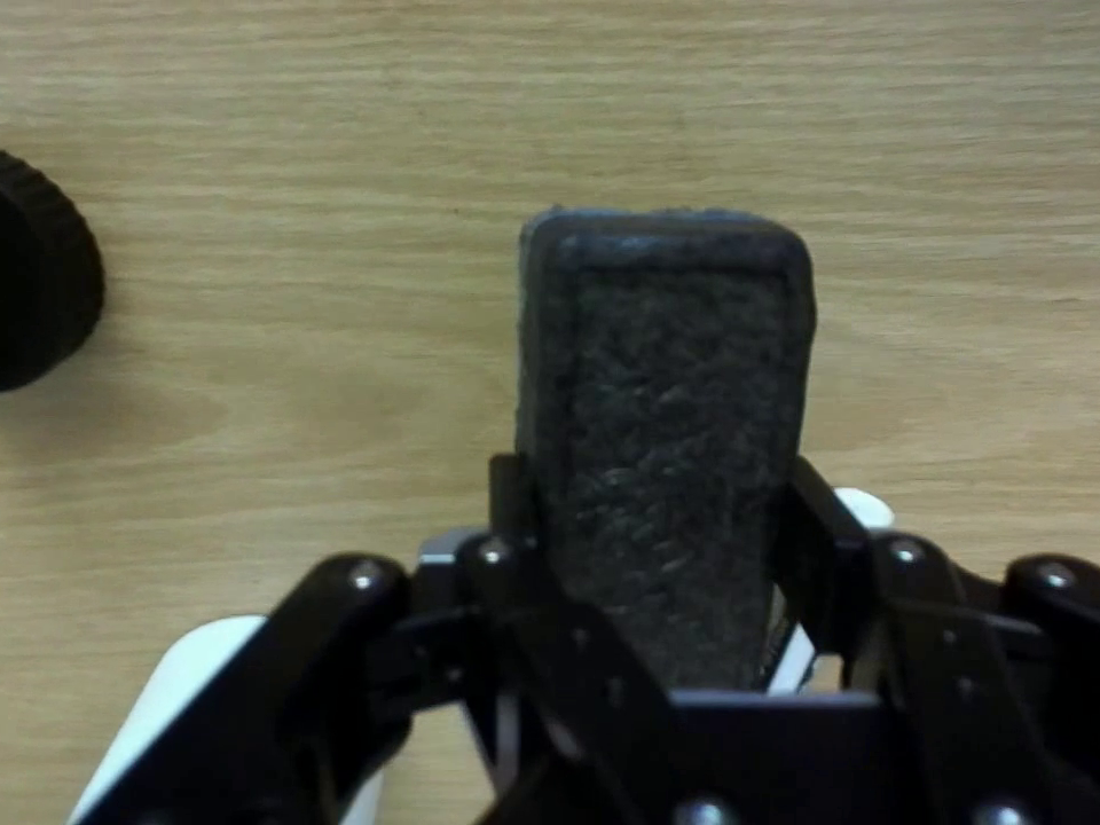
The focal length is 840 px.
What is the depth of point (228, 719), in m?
0.090
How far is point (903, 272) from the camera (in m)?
0.234
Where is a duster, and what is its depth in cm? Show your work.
Pixel: (675, 434)
Opposite edges: (516, 446), (797, 452)
Span in pixels = sqrt((797 - 516)^2 + (452 - 446)^2) = 281 px
Actual span ≈ 5.1 cm
Distance from the camera = focal length * actual span / span in pixels = 840 * 5.1 / 281 = 15.2 cm
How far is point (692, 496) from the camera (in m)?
0.151
